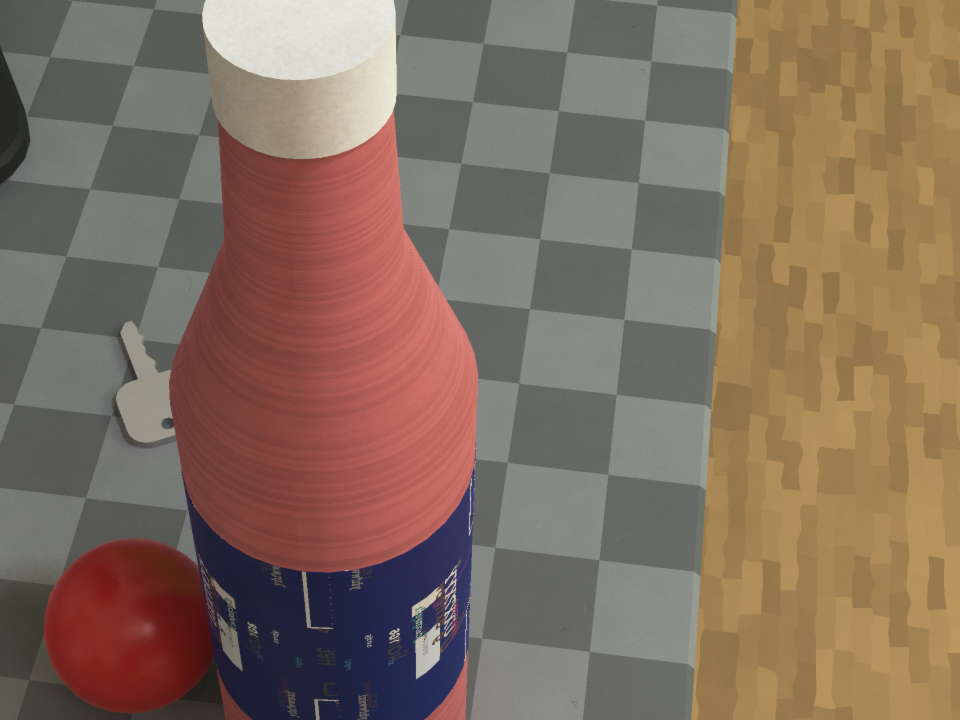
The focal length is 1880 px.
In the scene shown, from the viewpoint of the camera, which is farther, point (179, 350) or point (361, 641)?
point (361, 641)

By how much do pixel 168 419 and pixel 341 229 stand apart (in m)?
0.228

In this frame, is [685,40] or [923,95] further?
[923,95]

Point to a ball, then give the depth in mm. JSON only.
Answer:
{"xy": [129, 626], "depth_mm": 443}

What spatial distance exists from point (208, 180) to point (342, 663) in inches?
9.21

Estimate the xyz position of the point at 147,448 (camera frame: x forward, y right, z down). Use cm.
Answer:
(52.3, -9.3, 2.5)

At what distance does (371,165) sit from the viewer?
1.004 feet

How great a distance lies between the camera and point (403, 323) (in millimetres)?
336

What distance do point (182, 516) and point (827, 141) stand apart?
1042 mm

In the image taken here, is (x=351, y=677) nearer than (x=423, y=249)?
Yes

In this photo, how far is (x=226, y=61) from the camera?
28.6 centimetres

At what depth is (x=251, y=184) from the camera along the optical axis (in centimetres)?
30.6

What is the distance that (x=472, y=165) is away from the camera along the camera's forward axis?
0.594 metres

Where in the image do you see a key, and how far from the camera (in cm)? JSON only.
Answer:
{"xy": [144, 396], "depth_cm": 53.0}

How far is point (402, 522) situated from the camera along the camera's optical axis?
1.180 feet

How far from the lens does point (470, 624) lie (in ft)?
1.610

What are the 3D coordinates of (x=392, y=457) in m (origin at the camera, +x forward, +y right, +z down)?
(0.346, -0.016, 0.018)

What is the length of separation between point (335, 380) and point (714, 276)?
0.837 feet

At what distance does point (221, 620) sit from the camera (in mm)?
402
